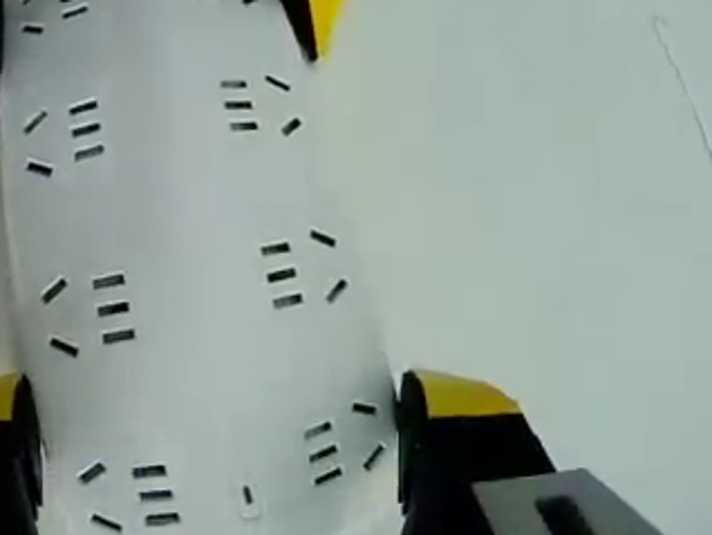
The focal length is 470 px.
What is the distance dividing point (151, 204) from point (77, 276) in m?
0.03

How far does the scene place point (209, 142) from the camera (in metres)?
0.11

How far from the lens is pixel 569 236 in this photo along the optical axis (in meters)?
0.19

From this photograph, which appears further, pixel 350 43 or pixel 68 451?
pixel 350 43

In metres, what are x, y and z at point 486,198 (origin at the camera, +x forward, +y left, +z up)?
(0.173, -0.050, 0.024)

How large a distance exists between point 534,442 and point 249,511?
0.208 ft

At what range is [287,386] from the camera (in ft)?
0.35

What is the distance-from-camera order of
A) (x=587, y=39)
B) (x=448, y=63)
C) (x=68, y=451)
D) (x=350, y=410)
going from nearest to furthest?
(x=68, y=451)
(x=350, y=410)
(x=448, y=63)
(x=587, y=39)

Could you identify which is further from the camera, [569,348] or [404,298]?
[569,348]

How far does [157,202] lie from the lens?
10.2 cm

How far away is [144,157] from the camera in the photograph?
102 mm

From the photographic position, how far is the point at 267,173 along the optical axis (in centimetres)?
11.5

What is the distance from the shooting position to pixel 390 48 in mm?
168

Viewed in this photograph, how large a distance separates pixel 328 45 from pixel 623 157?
168 millimetres

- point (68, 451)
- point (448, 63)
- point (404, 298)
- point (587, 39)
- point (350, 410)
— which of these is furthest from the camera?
point (587, 39)

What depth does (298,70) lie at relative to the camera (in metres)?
0.13

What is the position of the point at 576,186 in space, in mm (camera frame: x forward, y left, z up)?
(195, -101, 30)

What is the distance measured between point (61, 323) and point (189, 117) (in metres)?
0.06

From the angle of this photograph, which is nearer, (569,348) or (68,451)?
(68,451)

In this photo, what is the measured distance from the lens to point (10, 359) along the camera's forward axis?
0.11 meters

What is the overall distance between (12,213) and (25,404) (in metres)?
0.05

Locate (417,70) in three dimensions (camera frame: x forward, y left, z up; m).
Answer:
(0.171, -0.027, 0.074)

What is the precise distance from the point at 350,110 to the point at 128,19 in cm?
8.0
